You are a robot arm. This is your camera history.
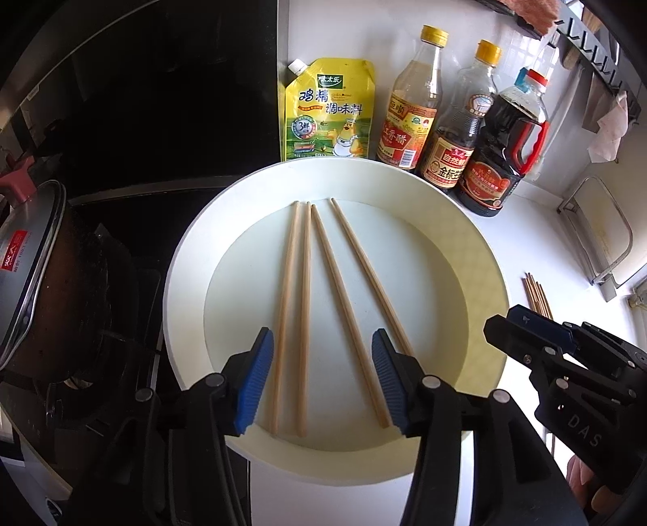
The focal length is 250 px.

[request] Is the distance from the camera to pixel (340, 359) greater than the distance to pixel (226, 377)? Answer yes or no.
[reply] yes
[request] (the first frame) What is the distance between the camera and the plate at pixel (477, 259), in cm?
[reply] 21.6 cm
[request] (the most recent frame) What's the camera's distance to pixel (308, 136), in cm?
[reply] 31.5 cm
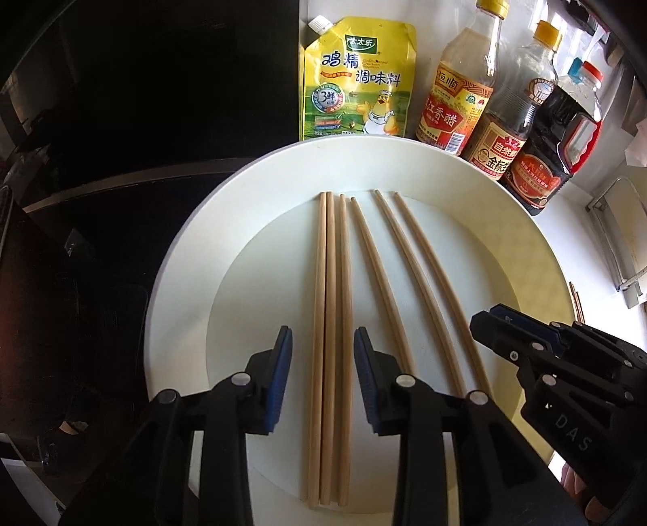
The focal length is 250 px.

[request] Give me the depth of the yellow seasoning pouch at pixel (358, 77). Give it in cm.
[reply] 21.1 cm
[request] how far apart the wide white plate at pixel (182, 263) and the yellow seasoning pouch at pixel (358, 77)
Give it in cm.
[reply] 25.7 cm
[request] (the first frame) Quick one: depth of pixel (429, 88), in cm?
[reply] 22.1 cm
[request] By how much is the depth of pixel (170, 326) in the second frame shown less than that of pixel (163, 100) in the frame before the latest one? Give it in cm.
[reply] 9.3 cm
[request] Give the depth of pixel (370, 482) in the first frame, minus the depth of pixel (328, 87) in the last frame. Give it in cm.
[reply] -11.4 cm
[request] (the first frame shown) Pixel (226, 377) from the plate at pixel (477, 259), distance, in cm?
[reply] 24.1 cm
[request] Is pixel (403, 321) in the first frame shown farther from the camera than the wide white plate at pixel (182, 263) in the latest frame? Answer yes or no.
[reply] yes
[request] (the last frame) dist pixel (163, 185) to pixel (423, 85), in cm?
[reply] 33.6 cm
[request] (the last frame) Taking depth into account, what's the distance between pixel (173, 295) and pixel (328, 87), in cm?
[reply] 25.0 cm
